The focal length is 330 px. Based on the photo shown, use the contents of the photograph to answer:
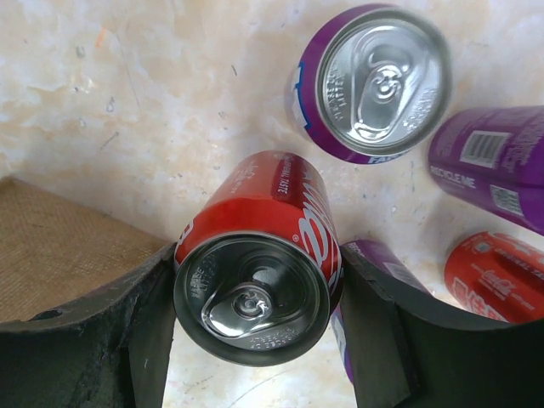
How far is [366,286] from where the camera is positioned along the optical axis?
9.8 centimetres

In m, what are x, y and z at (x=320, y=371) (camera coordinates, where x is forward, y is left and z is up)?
(0.299, -0.043, -0.149)

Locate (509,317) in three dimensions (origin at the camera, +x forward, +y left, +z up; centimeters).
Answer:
(19.4, -14.0, -6.5)

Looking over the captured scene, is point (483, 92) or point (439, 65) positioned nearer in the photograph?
point (439, 65)

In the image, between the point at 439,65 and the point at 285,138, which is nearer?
the point at 439,65

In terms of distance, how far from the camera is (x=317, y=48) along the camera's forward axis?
13.0 centimetres

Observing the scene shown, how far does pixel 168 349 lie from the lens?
118mm

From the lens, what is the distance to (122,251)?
24.5 centimetres

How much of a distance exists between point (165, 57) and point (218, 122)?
0.183ft

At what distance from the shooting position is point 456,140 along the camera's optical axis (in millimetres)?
209

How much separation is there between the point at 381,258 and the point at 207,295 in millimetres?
145

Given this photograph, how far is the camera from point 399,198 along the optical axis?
257 mm

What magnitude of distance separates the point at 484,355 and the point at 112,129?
0.829 ft

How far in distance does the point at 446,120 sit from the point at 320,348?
21.2cm

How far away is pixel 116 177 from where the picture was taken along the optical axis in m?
0.248

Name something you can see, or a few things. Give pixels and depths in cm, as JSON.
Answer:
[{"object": "red beverage can", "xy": [263, 255], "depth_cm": 11.0}, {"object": "upright purple can", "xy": [374, 81], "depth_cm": 12.7}]

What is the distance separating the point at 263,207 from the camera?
4.56 inches

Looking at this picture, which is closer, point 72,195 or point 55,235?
point 55,235
